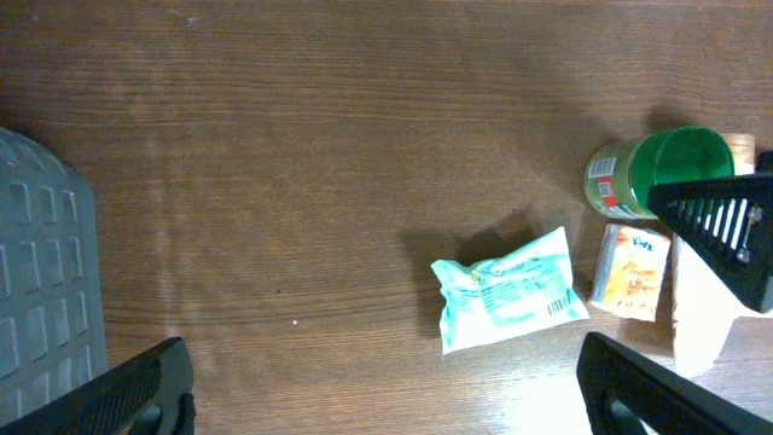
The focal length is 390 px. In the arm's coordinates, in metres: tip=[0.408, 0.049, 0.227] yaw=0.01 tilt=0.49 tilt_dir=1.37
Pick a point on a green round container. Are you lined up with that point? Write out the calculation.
Green round container: pixel (683, 155)
Where the gripper would land: (354, 264)
Offset right in the picture ≈ 0.231 m
Offset up in the picture ≈ 0.085 m
Picture right, in the arm's axes = (cos(yaw), sin(yaw)) = (cos(0.01), sin(0.01)) = (1.000, 0.010)
Picture up, in the arm's axes = (-sin(yaw), cos(yaw)) = (-0.010, 1.000)
Move = offset right × picture right + offset up × picture up = 0.231 × (1.000, 0.010) + 0.085 × (-0.010, 1.000) = (0.230, 0.087) m
New position = tip + move = (0.408, 0.049) + (0.230, 0.087) = (0.638, 0.136) m
Distance to move = √(0.230² + 0.087²) = 0.246 m
Lined up (within 0.02 m)? 0.246 ≥ 0.02, so no
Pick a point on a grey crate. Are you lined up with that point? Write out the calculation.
Grey crate: pixel (52, 326)
Where the gripper would land: (354, 264)
Offset right in the picture ≈ -0.181 m
Offset up in the picture ≈ -0.029 m
Picture right, in the arm's axes = (cos(yaw), sin(yaw)) = (cos(0.01), sin(0.01)) = (1.000, 0.010)
Picture up, in the arm's axes = (-sin(yaw), cos(yaw)) = (-0.010, 1.000)
Move = offset right × picture right + offset up × picture up = -0.181 × (1.000, 0.010) + (-0.029) × (-0.010, 1.000) = (-0.181, -0.031) m
New position = tip + move = (0.408, 0.049) + (-0.181, -0.031) = (0.227, 0.018) m
Distance to move = √((-0.181)² + (-0.031)²) = 0.184 m
Lined up (within 0.02 m)? 0.184 ≥ 0.02, so no
